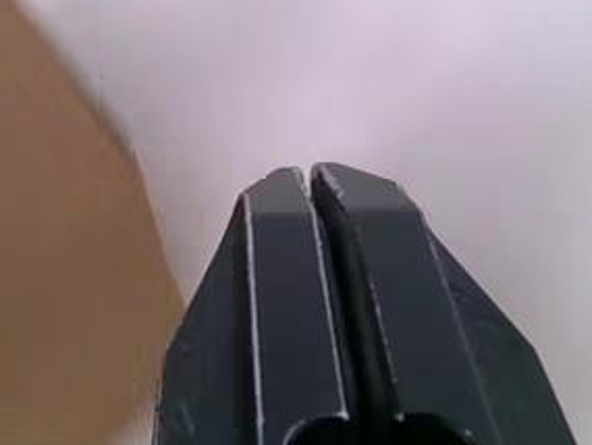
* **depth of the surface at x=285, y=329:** 7 cm.
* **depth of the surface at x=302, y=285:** 7 cm.
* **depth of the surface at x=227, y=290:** 7 cm.
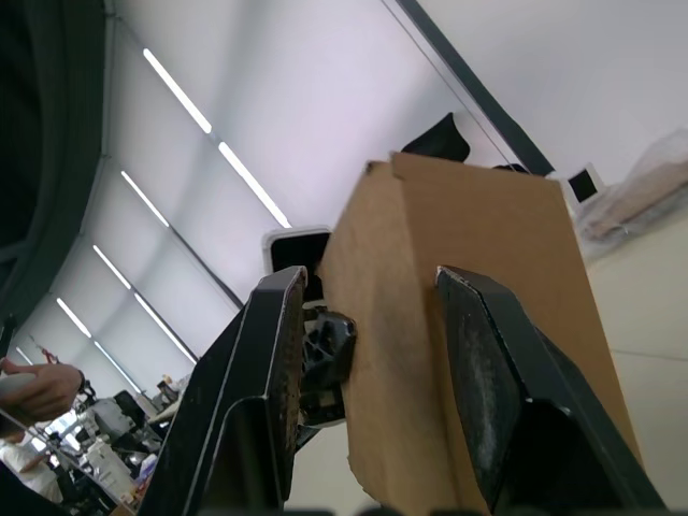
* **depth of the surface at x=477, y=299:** 7 cm.
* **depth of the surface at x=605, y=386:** 11 cm.
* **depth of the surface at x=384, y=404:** 12 cm.
